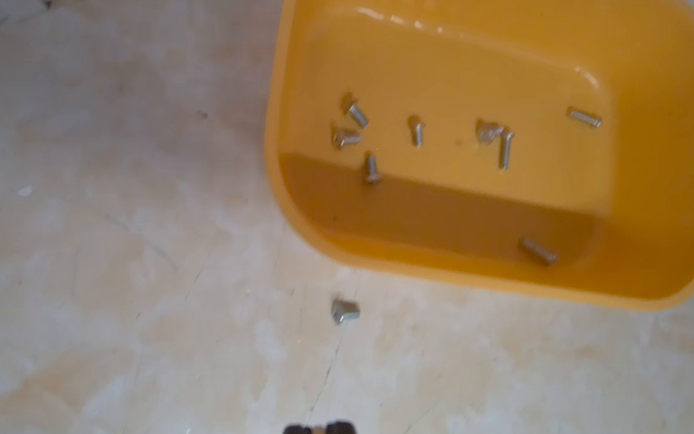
point column 630, row 93 depth (from camera) (cm) = 28.1
point column 102, row 360 or point column 587, row 321 farther away = point column 587, row 321
point column 182, row 226 z-depth (cm) = 21.6
